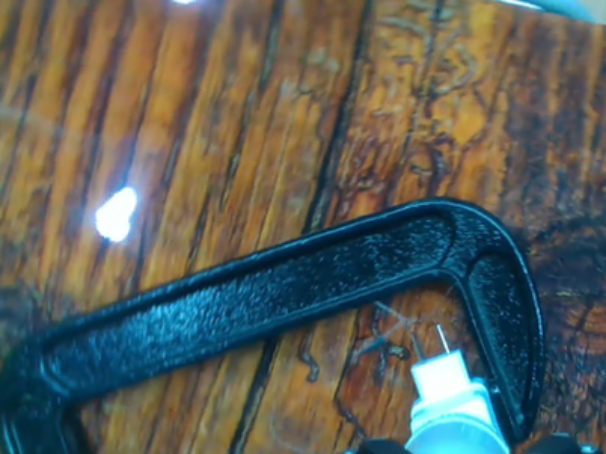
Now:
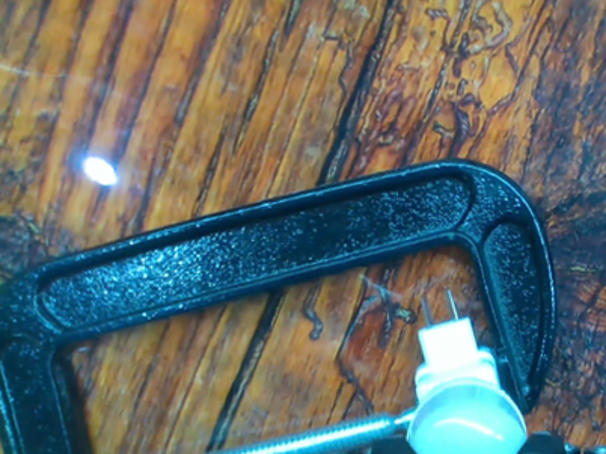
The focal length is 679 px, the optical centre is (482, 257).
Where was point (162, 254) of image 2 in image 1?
[159, 310]
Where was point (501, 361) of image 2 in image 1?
[493, 391]
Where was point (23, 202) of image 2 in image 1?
[25, 272]
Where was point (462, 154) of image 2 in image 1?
[440, 192]
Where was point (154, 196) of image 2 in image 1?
[148, 257]
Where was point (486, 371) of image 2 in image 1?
[477, 404]
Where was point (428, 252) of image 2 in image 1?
[417, 289]
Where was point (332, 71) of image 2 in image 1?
[308, 124]
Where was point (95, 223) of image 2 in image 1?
[94, 287]
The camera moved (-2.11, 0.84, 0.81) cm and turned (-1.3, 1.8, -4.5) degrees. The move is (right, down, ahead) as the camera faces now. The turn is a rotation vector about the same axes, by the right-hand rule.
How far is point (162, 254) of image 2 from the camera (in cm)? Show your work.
Same point in image 1: (159, 310)
Lens distortion: small
Corrected for the turn = (159, 310) rotated by (1.3, -1.8, 4.5) degrees = (130, 269)
Disparity in x = 130 - 162 = -32 px
Pixels from centre = 130 - 482 = -352 px
Depth = (focal length * move right - pixels from centre * move ahead) / disparity = (679 * (-2.11) - (-352) * 0.81) / (-32) = (-1432.69 - (-285.12)) / (-32) = -1147.57 / (-32) = 35.9 cm
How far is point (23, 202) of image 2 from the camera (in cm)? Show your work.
Same point in image 1: (25, 272)
Lens distortion: small
Corrected for the turn = (25, 272) rotated by (1.3, -1.8, 4.5) degrees = (-6, 219)
Disparity in x = -6 - 23 = -29 px
Pixels from centre = -6 - 482 = -488 px
Depth = (focal length * move right - pixels from centre * move ahead) / disparity = (679 * (-2.11) - (-488) * 0.81) / (-29) = (-1432.69 - (-395.28)) / (-29) = -1037.41 / (-29) = 35.8 cm
